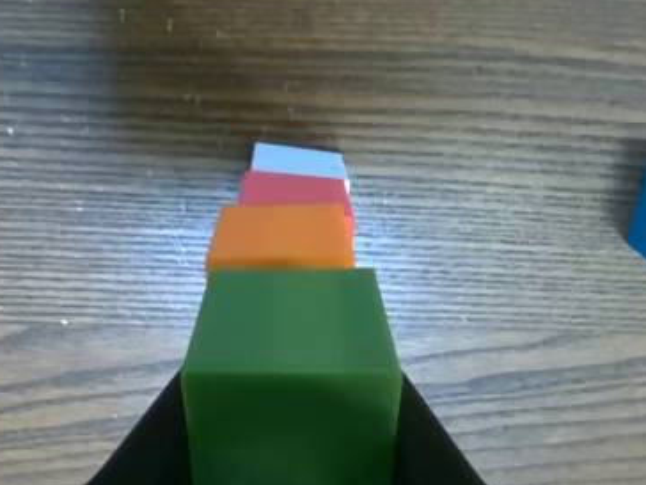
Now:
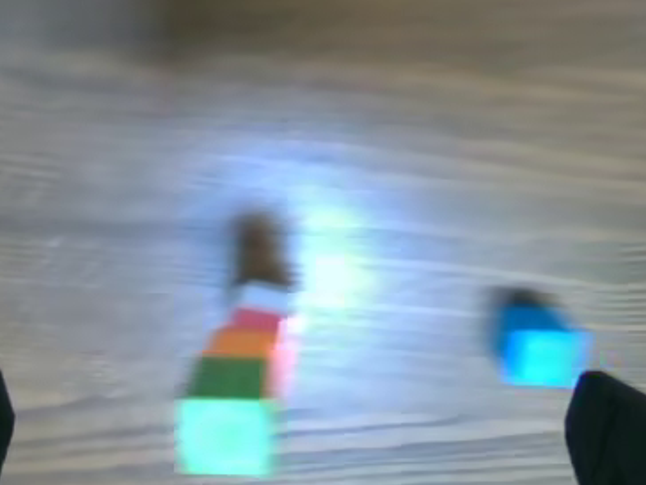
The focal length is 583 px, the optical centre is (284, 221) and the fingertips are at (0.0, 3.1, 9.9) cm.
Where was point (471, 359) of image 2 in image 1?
[594, 251]
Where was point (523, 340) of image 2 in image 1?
out of view
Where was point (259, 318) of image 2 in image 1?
[293, 181]
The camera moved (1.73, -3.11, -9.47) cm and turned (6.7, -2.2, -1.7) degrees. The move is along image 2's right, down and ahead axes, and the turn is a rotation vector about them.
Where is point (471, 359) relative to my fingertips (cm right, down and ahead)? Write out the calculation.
Match in image 1: (594, 251)
Lens distortion: small
With the camera's turn undone = (594, 251) rotated by (-6.7, 2.2, 1.7) degrees = (626, 331)
Disparity in x = 626 − 471 = 155 px
Pixels from centre = 626 − 284 = 342 px
Depth = (focal length × move right − pixels from centre × move ahead) ÷ disparity = (583 × 1.73 − 342 × (-9.47)) ÷ 155 = (1008.59 − (-3238.74)) ÷ 155 = 4247.33 ÷ 155 = 27.4 cm
Right of the camera = (x − centre x) × depth ÷ focal length = (471 − 284) × 27.4 ÷ 583 = 8.8 cm
Down from the camera = (y − centre y) × depth ÷ focal length = (359 − 221) × 27.4 ÷ 583 = 6.5 cm
From the fingertips = (right, down, depth) − fingertips = (8.8, 6.5, 27.4) − (0.0, 3.1, 9.9) = (8.8, 3.4, 17.5) cm
Between the fingers? no
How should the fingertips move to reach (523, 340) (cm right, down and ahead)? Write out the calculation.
Match in image 1: out of view, so can't triangulate
Depth by eye ≈ 24.0 cm
Right of the camera = (x − centre x) × depth ÷ focal length = (523 − 284) × 24.0 ÷ 583 = 9.8 cm
Down from the camera = (y − centre y) × depth ÷ focal length = (340 − 221) × 24.0 ÷ 583 = 4.9 cm
From the fingertips = (right, down, depth) − fingertips = (9.8, 4.9, 24.0) − (0.0, 3.1, 9.9) = (9.8, 1.8, 14.1) cm
Between the fingers? no
